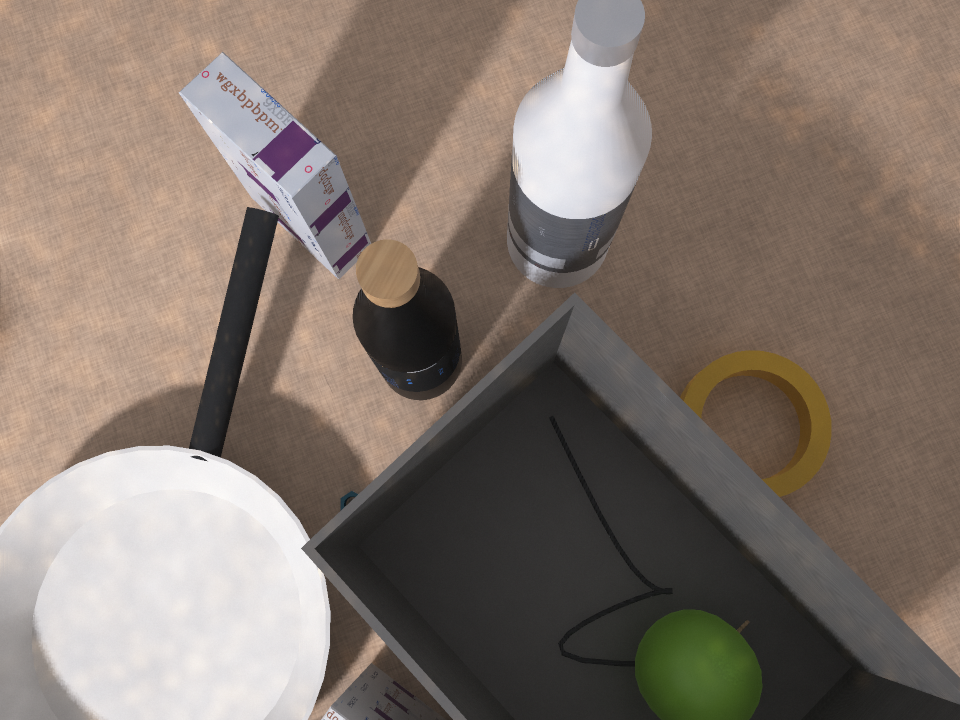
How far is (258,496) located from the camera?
24.56 inches

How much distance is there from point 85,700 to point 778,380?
52.6 centimetres

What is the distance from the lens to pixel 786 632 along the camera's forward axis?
0.632 m

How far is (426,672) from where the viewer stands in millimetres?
474

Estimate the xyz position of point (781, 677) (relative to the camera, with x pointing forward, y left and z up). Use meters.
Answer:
(0.627, -0.204, -0.215)

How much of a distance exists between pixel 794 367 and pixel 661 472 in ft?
0.387

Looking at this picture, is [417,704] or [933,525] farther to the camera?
[933,525]

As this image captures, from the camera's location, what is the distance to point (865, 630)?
20.70 inches

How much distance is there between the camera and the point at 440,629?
2.082 feet

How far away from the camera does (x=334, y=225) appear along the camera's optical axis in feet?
1.968

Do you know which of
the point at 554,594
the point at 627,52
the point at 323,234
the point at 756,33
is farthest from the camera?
the point at 756,33

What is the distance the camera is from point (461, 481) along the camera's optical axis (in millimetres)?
654

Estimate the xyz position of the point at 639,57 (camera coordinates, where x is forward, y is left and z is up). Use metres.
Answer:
(0.717, -0.124, 0.235)

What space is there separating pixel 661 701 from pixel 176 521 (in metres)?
0.348

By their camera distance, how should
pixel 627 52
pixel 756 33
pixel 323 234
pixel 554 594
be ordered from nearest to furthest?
pixel 627 52 < pixel 323 234 < pixel 554 594 < pixel 756 33

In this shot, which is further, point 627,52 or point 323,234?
point 323,234

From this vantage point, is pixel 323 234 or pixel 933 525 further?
pixel 933 525

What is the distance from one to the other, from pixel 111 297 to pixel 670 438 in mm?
419

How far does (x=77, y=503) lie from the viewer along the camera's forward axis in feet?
2.085

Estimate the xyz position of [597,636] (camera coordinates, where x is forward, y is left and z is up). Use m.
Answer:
(0.633, -0.080, -0.189)

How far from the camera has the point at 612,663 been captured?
2.054 feet

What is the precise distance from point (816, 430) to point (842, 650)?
14.6 cm

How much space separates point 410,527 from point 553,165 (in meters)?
0.286
